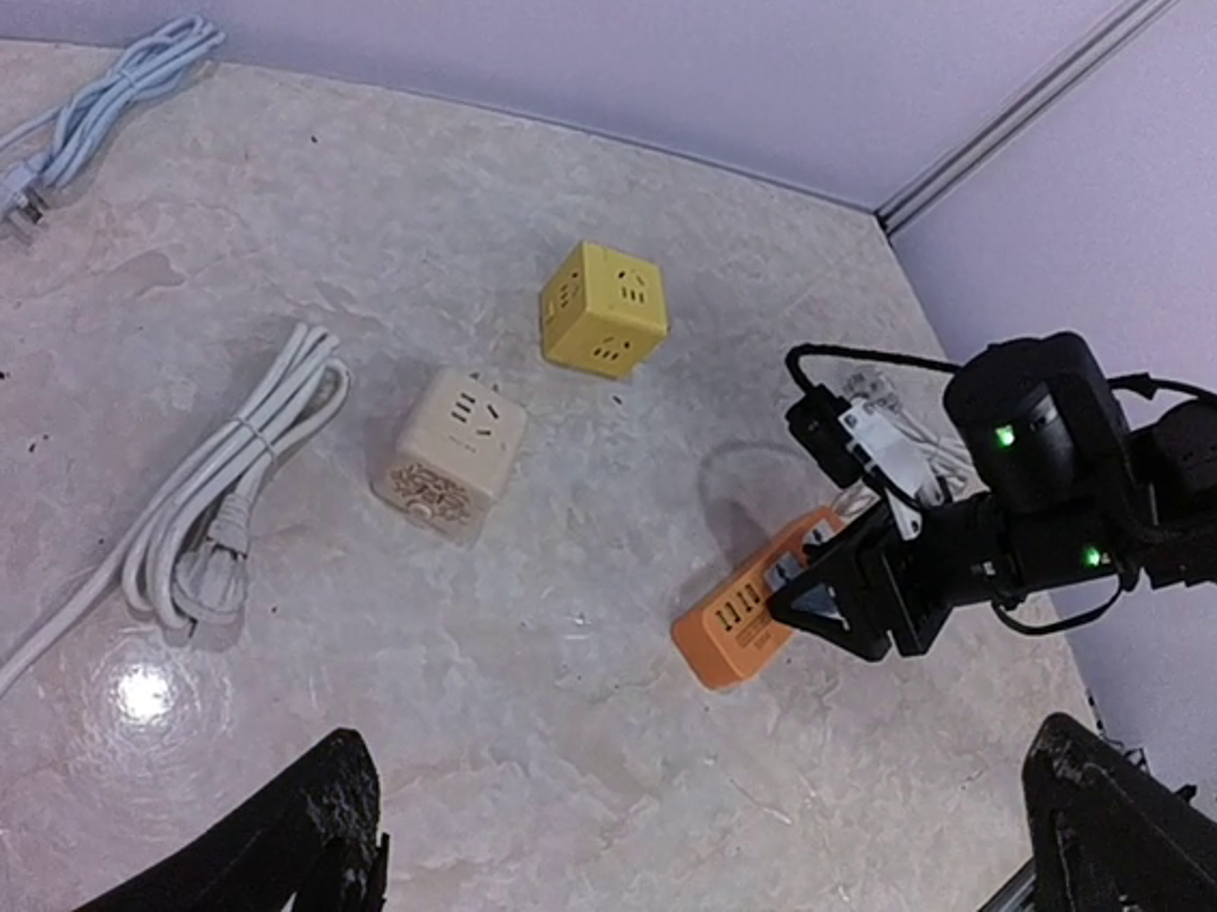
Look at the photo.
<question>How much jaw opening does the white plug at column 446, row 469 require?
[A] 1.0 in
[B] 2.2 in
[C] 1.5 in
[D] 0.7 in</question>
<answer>B</answer>
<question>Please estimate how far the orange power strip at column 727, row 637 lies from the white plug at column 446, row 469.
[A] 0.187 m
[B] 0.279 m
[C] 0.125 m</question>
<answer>A</answer>
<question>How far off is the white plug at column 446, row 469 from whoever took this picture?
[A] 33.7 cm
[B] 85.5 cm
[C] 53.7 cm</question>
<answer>A</answer>
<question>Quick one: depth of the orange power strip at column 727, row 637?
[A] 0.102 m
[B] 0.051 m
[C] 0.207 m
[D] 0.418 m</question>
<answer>D</answer>
